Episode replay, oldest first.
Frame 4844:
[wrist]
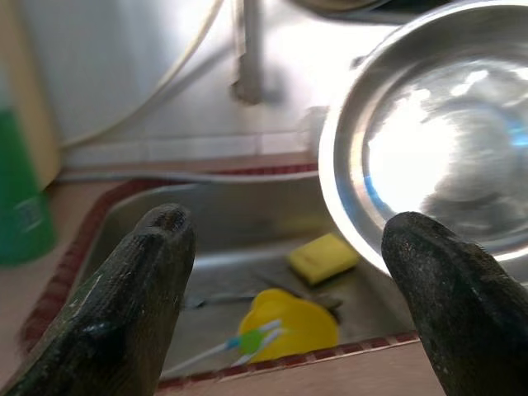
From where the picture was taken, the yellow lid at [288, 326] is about 37 cm away.
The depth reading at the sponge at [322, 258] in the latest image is 53 cm.
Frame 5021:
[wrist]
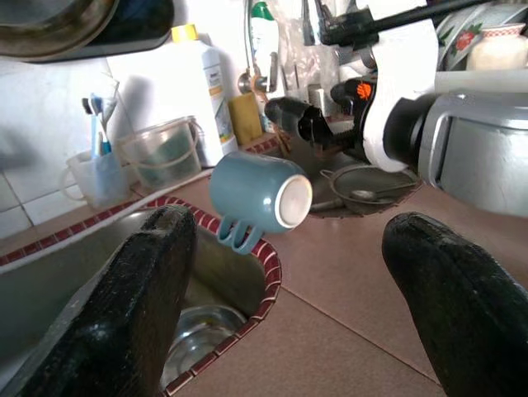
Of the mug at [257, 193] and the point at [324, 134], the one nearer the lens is the point at [324, 134].
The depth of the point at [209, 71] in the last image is 53 cm.
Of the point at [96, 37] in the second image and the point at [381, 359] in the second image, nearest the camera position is the point at [381, 359] in the second image.
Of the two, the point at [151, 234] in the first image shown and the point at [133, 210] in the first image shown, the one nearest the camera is the point at [151, 234] in the first image shown.
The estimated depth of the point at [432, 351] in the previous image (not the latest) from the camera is 8 cm.
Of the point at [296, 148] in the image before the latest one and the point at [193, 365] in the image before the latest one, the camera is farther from the point at [296, 148] in the image before the latest one.
